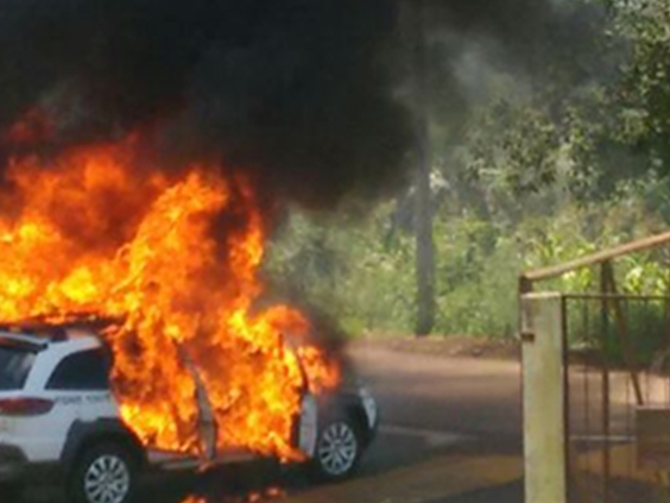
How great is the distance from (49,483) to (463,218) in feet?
94.0

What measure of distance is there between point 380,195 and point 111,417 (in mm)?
7395

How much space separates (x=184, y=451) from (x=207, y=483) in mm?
1097

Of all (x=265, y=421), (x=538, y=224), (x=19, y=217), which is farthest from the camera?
(x=538, y=224)

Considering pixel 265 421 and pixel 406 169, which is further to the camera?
pixel 406 169

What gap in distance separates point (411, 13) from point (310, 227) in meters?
7.01

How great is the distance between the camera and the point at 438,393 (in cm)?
2589

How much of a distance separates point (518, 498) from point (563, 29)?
34.0ft

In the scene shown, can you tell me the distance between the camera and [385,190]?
2341cm

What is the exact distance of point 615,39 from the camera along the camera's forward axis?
27303 mm

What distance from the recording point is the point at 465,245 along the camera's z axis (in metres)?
38.1

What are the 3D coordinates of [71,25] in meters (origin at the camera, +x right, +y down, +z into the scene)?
(-2.90, -2.49, 21.77)

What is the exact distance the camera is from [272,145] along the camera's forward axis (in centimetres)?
2146

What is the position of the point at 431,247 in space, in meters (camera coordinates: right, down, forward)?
(1.57, -0.06, 32.10)

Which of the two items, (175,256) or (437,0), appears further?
(437,0)

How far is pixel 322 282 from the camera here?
32.0 metres

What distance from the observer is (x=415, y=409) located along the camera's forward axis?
79.4 ft

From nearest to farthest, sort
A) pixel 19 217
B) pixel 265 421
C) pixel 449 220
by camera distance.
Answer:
pixel 265 421, pixel 19 217, pixel 449 220

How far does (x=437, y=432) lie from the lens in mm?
22373

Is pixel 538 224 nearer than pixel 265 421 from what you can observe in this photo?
No

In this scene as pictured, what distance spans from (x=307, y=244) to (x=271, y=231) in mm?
10179

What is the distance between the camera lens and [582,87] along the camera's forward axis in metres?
28.1

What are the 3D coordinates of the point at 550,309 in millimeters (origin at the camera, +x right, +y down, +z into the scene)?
(1218, 330, 11236)
